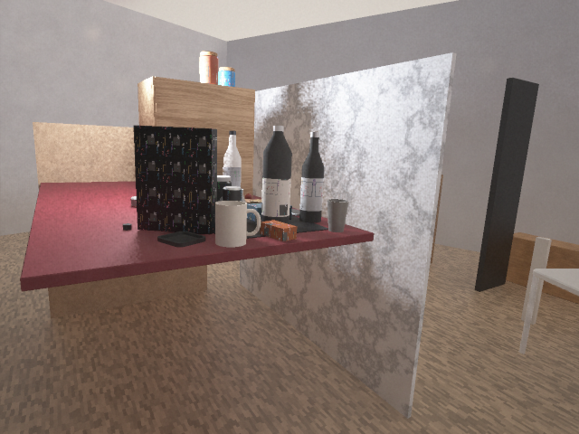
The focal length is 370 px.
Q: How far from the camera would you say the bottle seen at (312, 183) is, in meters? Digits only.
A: 1.22
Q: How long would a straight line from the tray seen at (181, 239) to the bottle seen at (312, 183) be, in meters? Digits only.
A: 0.47
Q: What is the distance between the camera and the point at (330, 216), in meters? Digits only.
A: 1.13
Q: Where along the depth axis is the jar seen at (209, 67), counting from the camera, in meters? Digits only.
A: 1.52
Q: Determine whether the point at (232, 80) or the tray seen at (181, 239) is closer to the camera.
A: tray seen at (181, 239)
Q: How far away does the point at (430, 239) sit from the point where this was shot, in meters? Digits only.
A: 1.30
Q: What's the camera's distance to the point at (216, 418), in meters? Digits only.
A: 1.40
